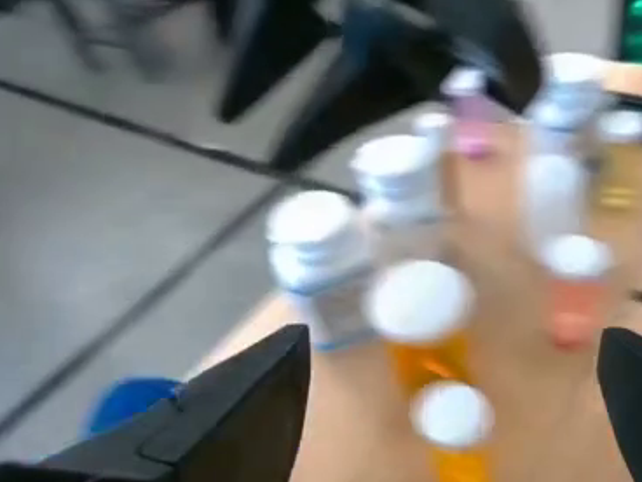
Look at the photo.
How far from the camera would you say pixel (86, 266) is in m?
Its depth is about 2.18 m.
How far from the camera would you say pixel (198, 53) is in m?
Its depth is about 3.65 m.
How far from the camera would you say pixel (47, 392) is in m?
Its depth is about 1.75 m.
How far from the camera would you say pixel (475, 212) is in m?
Its depth is about 0.38 m.
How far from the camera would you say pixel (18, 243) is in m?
Its depth is about 2.41 m.
